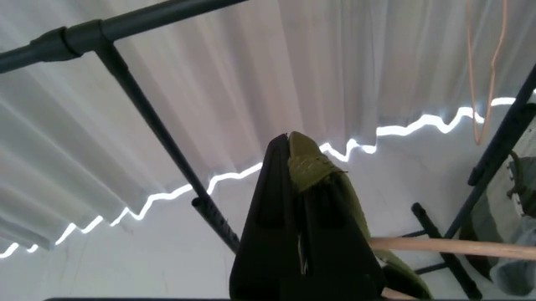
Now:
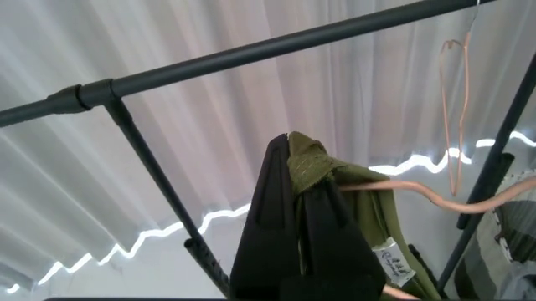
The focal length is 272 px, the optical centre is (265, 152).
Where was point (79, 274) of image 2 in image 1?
[93, 235]
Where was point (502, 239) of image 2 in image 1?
[514, 194]
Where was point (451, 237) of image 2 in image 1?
[461, 193]
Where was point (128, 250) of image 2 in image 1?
[137, 213]
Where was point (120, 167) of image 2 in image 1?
[122, 130]
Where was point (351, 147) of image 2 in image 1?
[359, 106]
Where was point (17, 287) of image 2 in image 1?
[35, 247]
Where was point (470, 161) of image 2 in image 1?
[483, 120]
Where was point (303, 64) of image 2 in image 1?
[310, 15]
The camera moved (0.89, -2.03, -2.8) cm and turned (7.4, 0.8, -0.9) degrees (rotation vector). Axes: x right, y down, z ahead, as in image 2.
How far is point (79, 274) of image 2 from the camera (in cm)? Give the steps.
Match in image 1: (93, 235)
Lens distortion: small
With the camera's turn undone = (93, 235) rotated by (-7.4, -0.8, 0.9) degrees = (77, 273)
Disparity in x = 77 - 79 = -2 px, too small to triangulate
Depth by eye: about 142.1 cm
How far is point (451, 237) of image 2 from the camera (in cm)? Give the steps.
Match in image 1: (461, 193)
Lens distortion: small
With the camera's turn undone = (461, 193) rotated by (-7.4, -0.8, 0.9) degrees = (460, 232)
Disparity in x = 460 - 451 = 9 px, too small to triangulate
Depth by eye: about 120.1 cm
